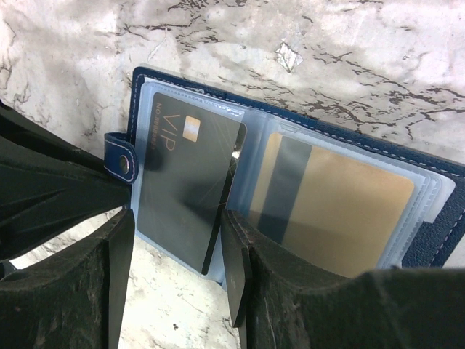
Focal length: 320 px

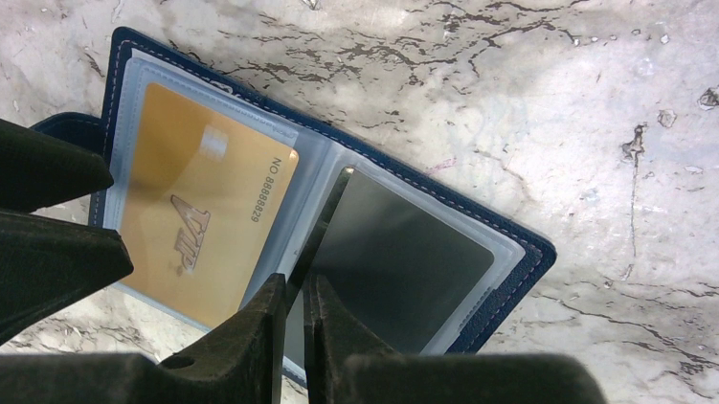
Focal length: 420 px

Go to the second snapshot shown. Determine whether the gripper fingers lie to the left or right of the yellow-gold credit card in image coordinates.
right

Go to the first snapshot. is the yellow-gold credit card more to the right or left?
right

